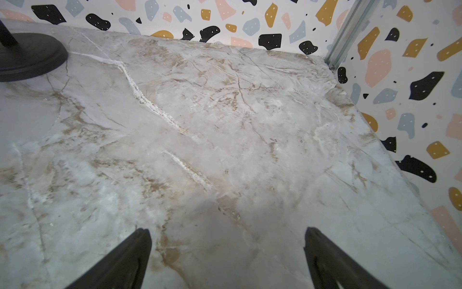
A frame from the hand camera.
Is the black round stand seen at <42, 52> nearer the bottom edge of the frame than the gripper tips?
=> No.
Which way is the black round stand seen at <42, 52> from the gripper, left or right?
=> Pretty sure it's left.
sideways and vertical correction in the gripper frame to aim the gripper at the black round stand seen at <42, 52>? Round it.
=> Shift 28 cm to the left and 9 cm up.
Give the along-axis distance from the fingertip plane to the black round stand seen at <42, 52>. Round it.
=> That'd be 21 cm.
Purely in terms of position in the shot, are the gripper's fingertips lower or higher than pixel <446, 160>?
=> In the shot, the gripper's fingertips appear lower than pixel <446, 160>.
